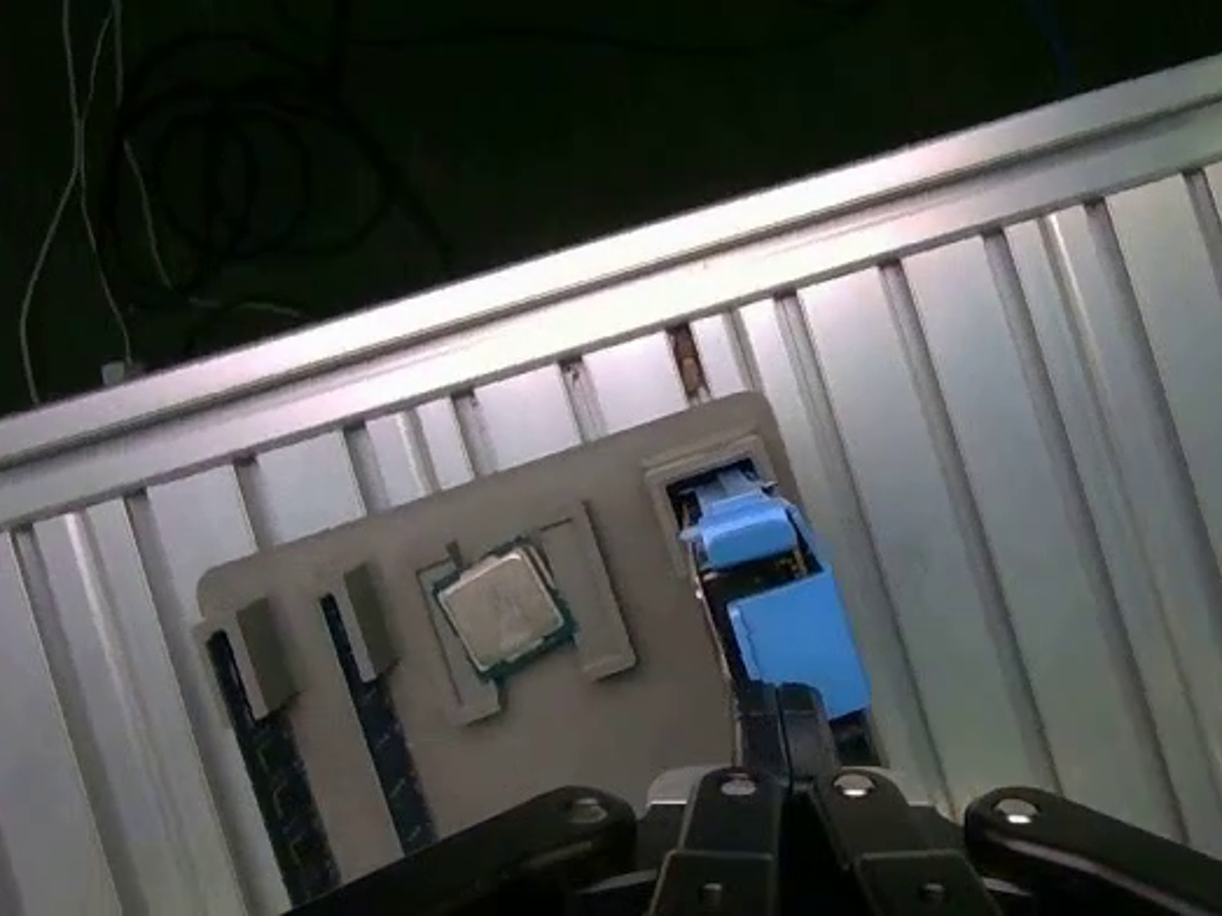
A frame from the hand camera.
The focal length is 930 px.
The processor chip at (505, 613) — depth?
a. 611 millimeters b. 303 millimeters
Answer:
b
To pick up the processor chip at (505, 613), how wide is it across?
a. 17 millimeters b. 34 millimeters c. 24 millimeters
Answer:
b
